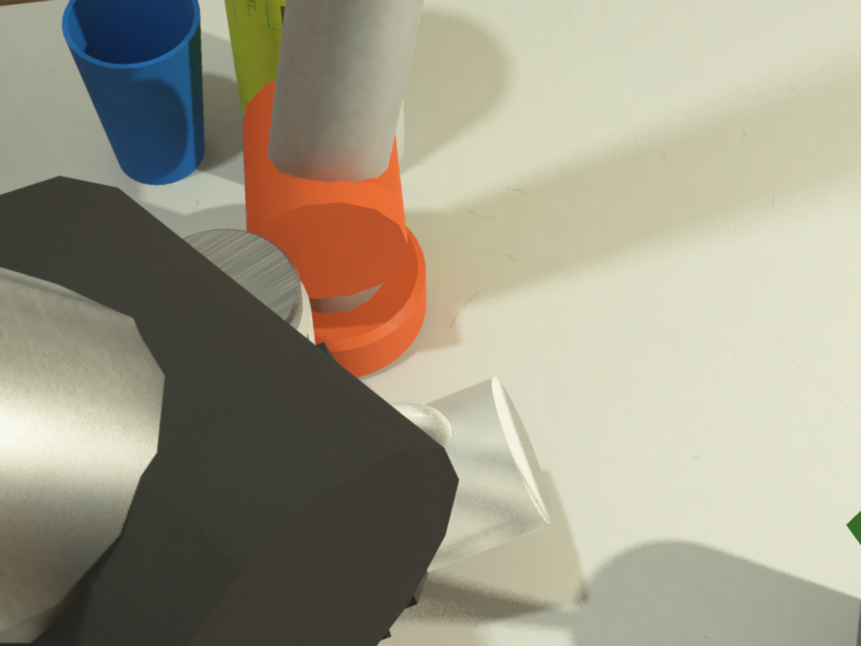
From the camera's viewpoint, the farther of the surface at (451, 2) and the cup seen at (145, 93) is the surface at (451, 2).
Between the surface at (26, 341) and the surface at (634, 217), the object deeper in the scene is the surface at (634, 217).
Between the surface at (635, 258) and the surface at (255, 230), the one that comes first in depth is the surface at (255, 230).
